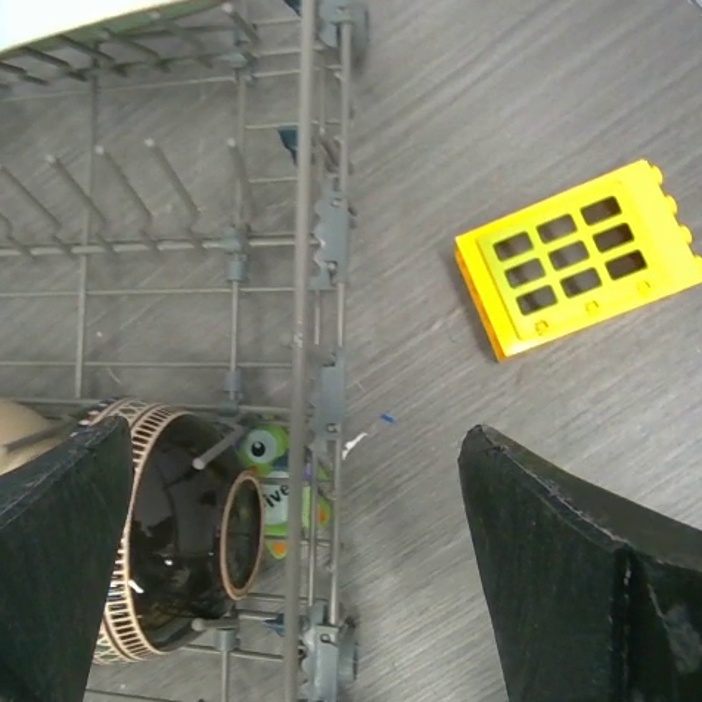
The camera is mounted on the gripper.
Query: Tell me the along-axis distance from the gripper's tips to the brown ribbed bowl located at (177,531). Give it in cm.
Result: 1.9 centimeters
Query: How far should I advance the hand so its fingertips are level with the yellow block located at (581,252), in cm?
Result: 14.9 centimeters
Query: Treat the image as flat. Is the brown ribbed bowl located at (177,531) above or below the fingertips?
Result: Below
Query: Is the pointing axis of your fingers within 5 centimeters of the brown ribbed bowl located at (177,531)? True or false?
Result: False
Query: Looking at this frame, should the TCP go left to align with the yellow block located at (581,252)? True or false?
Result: False
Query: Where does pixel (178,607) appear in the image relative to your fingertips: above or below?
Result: Below
